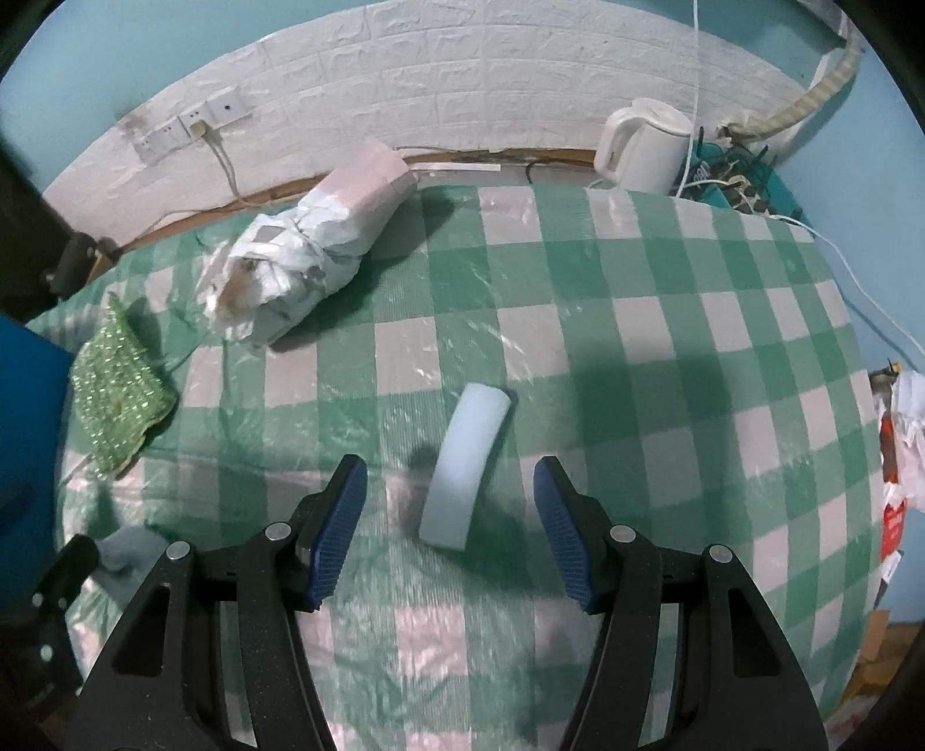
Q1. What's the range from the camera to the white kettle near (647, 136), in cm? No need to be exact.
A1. About 43 cm.

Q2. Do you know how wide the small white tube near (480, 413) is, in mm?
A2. Just about 19 mm.

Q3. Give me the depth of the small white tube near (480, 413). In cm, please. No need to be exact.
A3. The small white tube near (480, 413) sits about 14 cm away.

